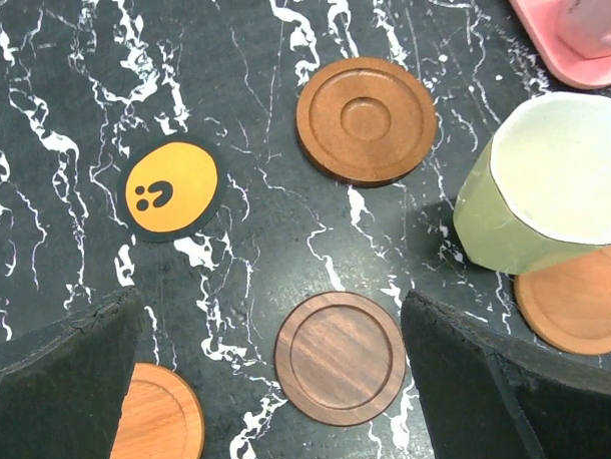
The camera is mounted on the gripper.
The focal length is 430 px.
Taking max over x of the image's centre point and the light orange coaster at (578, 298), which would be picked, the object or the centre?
The object
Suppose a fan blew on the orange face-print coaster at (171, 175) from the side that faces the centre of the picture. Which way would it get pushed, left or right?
Left
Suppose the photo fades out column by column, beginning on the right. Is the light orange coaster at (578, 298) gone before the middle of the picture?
Yes
